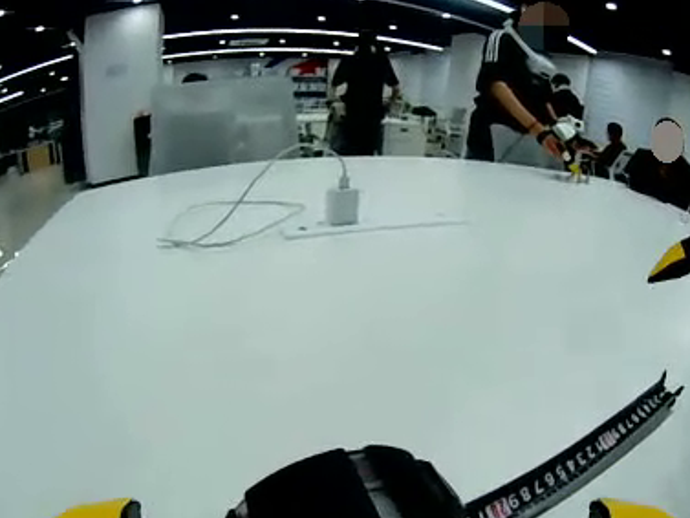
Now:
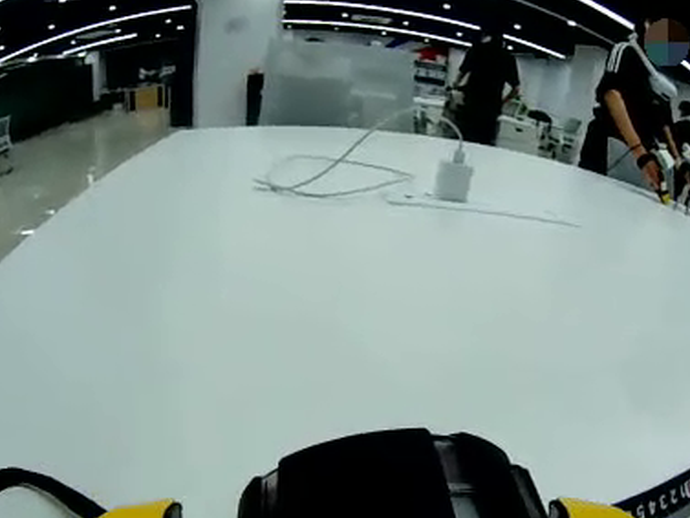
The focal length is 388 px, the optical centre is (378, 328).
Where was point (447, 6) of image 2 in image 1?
[322, 18]
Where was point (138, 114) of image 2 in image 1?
[32, 175]
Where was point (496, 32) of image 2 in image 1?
[371, 36]
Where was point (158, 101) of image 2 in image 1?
[50, 159]
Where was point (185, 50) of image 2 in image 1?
[71, 101]
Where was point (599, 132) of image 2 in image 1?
[481, 122]
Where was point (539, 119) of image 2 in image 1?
[423, 115]
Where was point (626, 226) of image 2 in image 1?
[517, 210]
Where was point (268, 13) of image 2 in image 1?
[148, 52]
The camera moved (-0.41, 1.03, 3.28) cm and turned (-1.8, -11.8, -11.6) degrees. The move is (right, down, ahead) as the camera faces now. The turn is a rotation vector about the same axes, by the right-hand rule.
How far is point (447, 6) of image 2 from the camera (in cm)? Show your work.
In image 1: (322, 18)
Lens distortion: too large to triangulate
Estimated depth ≈ 435.5 cm
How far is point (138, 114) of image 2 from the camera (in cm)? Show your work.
In image 1: (32, 175)
Lens distortion: too large to triangulate
Estimated depth ≈ 397.1 cm
